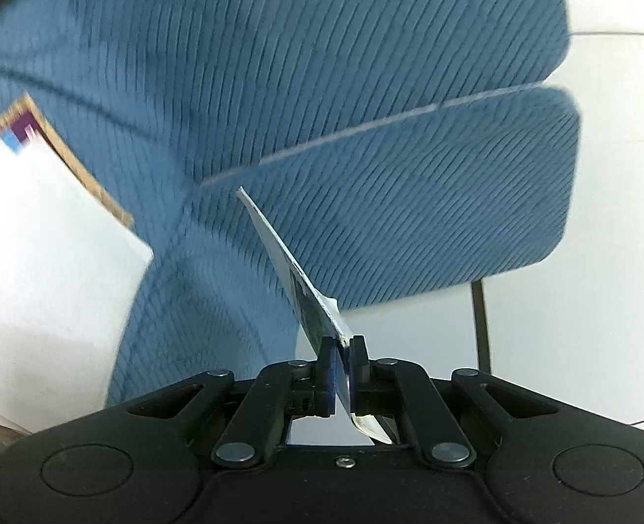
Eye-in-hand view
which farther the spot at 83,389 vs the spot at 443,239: the spot at 443,239
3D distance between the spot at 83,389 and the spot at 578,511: 308 mm
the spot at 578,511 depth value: 36 mm
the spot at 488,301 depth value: 683 mm
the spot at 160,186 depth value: 422 mm
